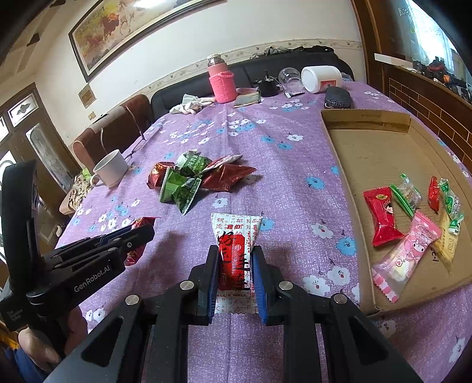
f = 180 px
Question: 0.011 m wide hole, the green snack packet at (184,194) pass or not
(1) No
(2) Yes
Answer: 1

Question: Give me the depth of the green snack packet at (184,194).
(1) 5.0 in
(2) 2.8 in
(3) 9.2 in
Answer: 3

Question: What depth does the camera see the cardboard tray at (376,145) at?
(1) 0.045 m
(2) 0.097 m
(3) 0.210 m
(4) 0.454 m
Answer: 3

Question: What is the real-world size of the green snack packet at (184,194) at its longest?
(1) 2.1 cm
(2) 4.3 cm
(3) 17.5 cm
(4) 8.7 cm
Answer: 2

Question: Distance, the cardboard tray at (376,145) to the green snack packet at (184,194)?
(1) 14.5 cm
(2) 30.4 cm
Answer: 2

